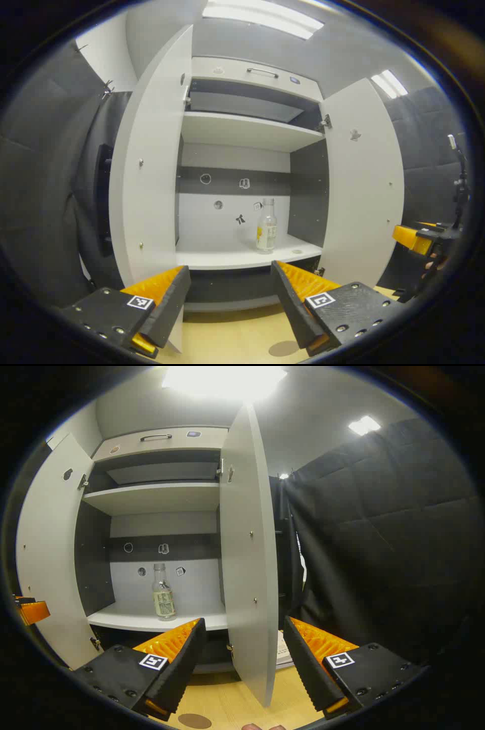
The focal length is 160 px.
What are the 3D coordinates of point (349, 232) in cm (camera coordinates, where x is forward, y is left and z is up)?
(36.7, -31.1, -15.8)

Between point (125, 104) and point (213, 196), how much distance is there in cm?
100.1

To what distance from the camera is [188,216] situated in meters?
0.626

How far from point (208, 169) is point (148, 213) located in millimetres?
500

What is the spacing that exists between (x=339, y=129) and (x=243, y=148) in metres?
0.416

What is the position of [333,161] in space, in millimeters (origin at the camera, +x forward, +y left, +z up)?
(468, -302, 74)

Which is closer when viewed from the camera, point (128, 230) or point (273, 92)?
point (128, 230)

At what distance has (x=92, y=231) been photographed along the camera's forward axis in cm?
54.8

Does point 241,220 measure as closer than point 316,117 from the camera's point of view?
No

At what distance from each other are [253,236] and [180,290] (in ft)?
1.992

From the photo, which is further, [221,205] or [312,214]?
[221,205]

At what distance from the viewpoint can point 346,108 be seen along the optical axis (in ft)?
1.242

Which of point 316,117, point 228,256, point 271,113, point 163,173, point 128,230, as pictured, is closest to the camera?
point 128,230

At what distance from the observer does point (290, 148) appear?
0.693 meters

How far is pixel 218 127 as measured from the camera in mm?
493

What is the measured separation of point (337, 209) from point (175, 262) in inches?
19.61

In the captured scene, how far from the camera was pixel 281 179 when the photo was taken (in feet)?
2.418

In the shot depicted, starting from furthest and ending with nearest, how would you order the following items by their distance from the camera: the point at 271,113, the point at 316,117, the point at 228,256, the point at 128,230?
the point at 271,113 > the point at 316,117 > the point at 228,256 > the point at 128,230

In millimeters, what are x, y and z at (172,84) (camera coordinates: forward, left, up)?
(213, 114, 196)

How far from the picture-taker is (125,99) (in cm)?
80.3

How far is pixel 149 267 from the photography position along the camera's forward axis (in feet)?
0.508

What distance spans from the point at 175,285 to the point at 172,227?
0.254 metres

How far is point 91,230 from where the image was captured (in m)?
0.546
